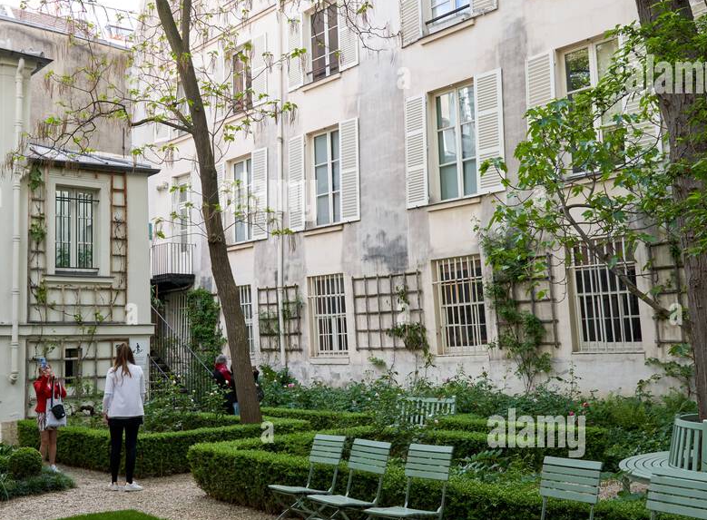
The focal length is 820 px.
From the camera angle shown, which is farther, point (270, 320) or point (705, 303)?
point (270, 320)

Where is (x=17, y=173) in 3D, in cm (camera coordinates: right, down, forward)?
(-647, -166, 1525)

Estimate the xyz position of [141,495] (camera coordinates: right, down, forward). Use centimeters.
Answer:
(-268, 298, 1024)

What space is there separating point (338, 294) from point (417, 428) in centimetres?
816

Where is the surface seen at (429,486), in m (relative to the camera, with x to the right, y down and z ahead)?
(0.68, 2.07, 7.68)

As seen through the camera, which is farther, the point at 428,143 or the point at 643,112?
the point at 428,143

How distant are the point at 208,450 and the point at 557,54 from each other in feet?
31.1

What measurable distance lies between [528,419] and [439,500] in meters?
5.35

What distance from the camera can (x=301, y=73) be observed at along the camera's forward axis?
20956 millimetres

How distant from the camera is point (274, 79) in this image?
2168 centimetres

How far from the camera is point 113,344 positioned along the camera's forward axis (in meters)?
16.6

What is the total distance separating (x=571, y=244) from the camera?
359 inches

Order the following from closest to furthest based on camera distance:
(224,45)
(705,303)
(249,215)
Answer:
(705,303), (224,45), (249,215)

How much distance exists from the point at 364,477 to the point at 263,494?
1503 millimetres

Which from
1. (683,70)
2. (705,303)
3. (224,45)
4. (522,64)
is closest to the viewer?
(683,70)

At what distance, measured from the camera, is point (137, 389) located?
10.3m

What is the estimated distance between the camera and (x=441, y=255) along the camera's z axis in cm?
1684

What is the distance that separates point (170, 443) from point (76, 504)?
232 centimetres

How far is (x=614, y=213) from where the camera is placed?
899 cm

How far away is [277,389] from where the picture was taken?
1944cm

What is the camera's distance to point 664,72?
6.66 m

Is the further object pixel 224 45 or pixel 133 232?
pixel 133 232

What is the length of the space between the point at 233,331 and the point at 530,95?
702cm
